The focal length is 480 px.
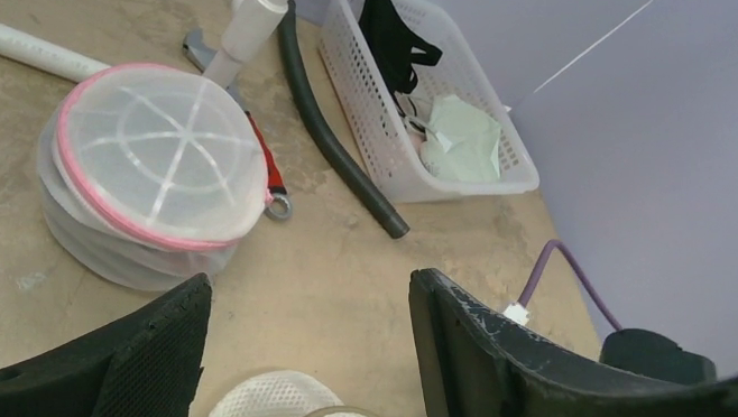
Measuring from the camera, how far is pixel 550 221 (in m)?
0.883

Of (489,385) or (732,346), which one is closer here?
(489,385)

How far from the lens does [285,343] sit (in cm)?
44.2

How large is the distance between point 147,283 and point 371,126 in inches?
12.97

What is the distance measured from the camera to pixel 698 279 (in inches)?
28.46

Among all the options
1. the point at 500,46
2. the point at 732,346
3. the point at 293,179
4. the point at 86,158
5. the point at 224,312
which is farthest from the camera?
the point at 500,46

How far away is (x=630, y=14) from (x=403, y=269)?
0.659 metres

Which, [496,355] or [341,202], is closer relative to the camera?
[496,355]

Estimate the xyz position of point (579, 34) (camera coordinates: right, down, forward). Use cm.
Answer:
(38.2, -31.8, 88.8)

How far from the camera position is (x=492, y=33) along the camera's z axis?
849 millimetres

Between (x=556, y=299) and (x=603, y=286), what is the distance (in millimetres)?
118

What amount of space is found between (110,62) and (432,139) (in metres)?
0.392

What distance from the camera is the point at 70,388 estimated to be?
0.068 m

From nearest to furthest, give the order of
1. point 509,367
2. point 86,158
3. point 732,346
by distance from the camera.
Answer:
point 509,367
point 86,158
point 732,346

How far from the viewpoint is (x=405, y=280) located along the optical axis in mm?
579

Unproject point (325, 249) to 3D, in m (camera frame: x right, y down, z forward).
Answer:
(-0.048, 0.044, 0.526)

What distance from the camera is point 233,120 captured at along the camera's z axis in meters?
0.380

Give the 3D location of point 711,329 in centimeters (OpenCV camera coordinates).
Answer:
(48.1, 16.9, 70.1)

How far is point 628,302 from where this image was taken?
79.2 cm

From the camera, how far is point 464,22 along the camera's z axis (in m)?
0.817

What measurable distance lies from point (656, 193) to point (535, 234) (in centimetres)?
19.6

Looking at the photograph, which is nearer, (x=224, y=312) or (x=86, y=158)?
(x=86, y=158)

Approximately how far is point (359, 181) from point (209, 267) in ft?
0.810
